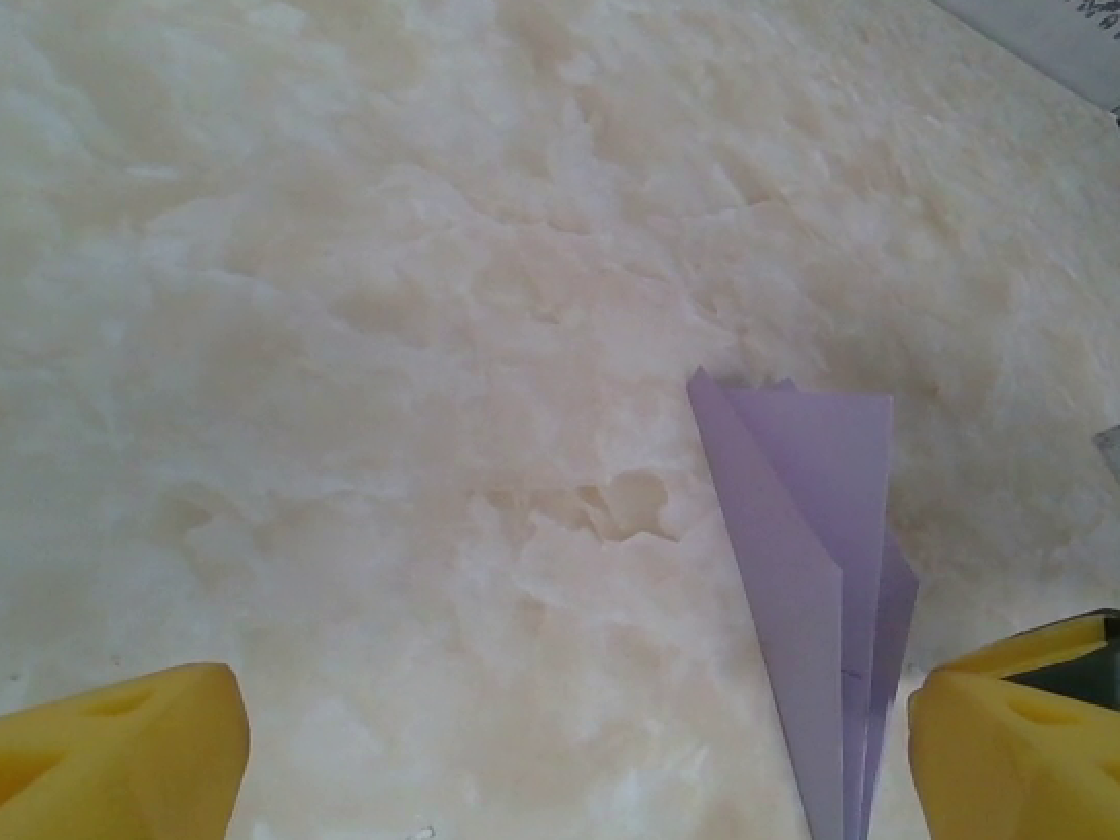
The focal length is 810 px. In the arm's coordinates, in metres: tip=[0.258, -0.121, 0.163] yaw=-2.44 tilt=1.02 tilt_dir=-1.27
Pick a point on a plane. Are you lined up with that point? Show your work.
Plane: at (812, 574)
Going straight down, the gripper lands at: (263, 755)
Offset right in the picture ≈ 0.174 m
Offset up in the picture ≈ 0.065 m
Picture right, in the arm's axes = (cos(yaw), sin(yaw)) = (cos(-2.44), sin(-2.44)) = (-0.764, -0.645)
Picture up, in the arm's axes = (-sin(yaw), cos(yaw)) = (0.645, -0.764)
Move = offset right × picture right + offset up × picture up = 0.174 × (-0.764, -0.645) + 0.065 × (0.645, -0.764) = (-0.091, -0.162) m
New position = tip + move = (0.258, -0.121) + (-0.091, -0.162) = (0.167, -0.283) m
Length of the move = √((-0.091)² + (-0.162)²) = 0.186 m
Lined up (within 0.02 m)? 0.186 ≥ 0.02, so no
